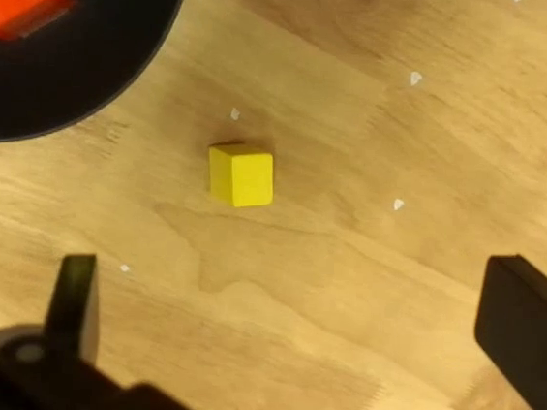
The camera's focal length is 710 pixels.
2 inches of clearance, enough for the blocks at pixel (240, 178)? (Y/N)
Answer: Y
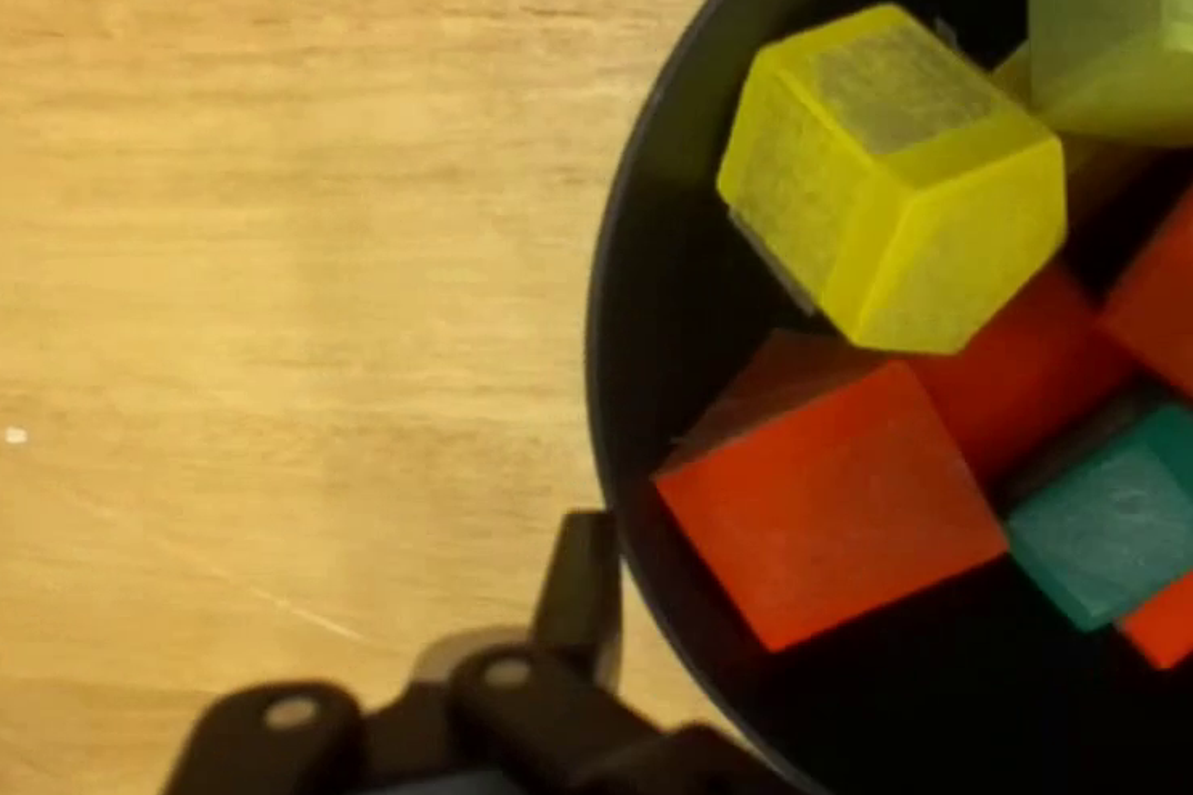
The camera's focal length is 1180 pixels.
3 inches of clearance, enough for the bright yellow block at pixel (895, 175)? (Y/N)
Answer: Y
